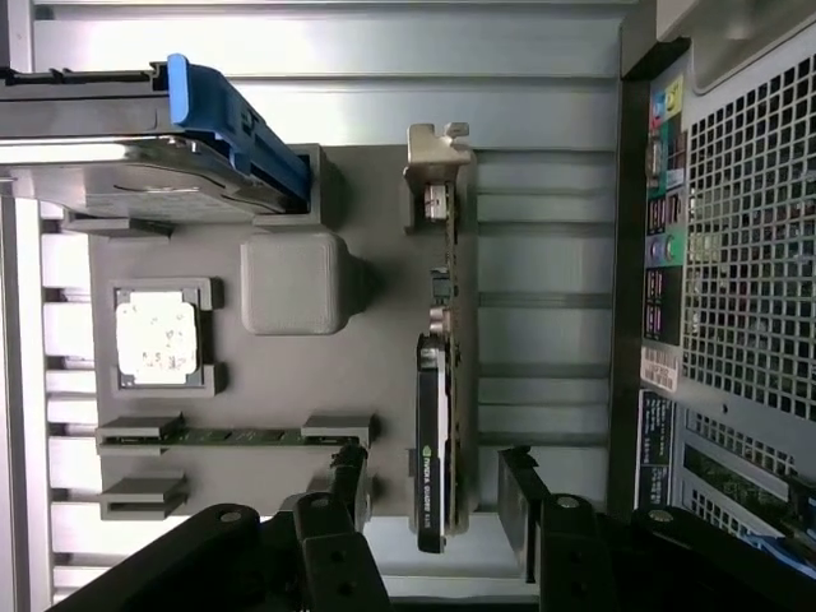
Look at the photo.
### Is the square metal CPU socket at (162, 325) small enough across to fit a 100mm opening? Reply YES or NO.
YES

